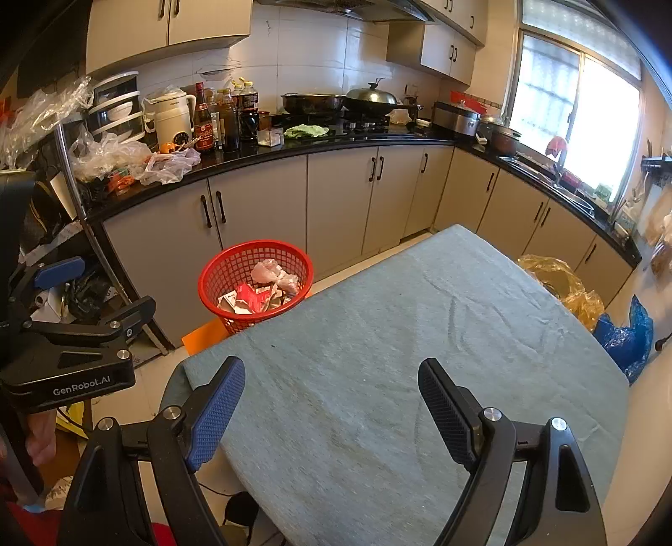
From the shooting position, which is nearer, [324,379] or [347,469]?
[347,469]

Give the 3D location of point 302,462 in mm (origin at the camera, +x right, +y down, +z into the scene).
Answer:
(-32, 192, 240)

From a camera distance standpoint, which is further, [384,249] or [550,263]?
[384,249]

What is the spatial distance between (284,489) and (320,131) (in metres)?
1.14

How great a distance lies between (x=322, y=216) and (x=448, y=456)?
3.506 ft

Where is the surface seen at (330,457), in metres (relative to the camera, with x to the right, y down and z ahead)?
(-0.001, 0.188, 0.246)

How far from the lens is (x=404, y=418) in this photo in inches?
11.15

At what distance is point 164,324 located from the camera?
0.94m

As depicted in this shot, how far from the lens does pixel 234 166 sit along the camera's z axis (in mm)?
738

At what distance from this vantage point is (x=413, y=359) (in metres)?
0.34

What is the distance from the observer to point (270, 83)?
1.00m

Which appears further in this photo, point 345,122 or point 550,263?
point 345,122

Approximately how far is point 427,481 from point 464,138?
73.80 inches

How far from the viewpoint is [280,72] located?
97.6 centimetres

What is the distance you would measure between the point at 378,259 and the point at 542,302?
1.22 m

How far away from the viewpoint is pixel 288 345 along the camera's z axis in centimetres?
34.7

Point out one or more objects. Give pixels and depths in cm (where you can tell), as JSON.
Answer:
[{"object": "grey-green tablecloth", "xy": [399, 335], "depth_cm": 37.3}, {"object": "red mesh basket", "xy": [256, 282]}]

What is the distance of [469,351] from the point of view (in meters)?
0.36
